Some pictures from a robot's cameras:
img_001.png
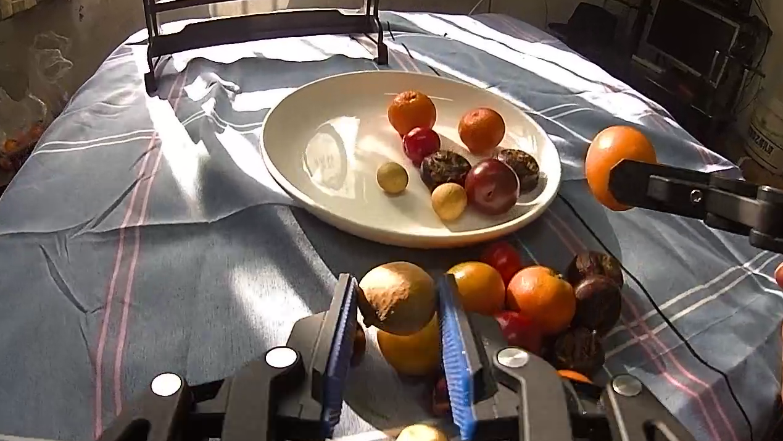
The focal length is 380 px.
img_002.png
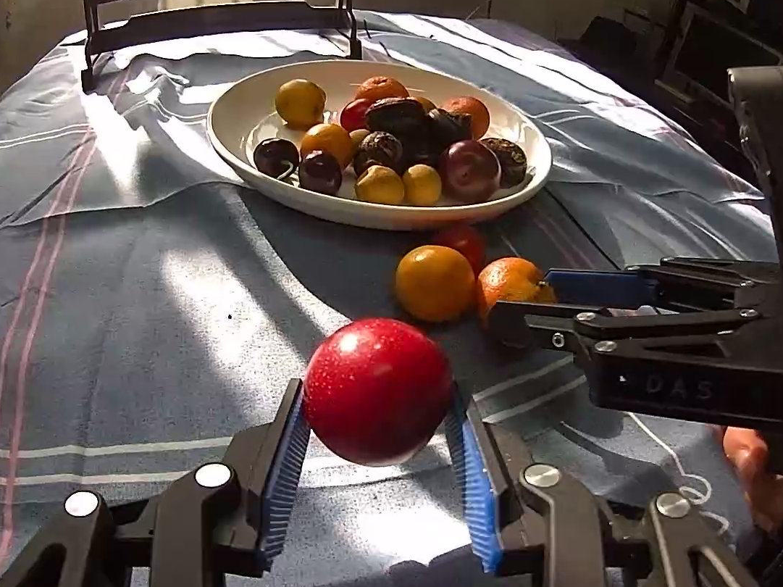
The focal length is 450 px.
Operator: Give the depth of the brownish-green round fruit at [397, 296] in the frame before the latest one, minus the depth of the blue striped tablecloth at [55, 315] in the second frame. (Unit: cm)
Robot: -7.6cm.
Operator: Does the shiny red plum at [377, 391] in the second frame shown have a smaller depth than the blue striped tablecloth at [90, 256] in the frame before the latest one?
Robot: Yes.
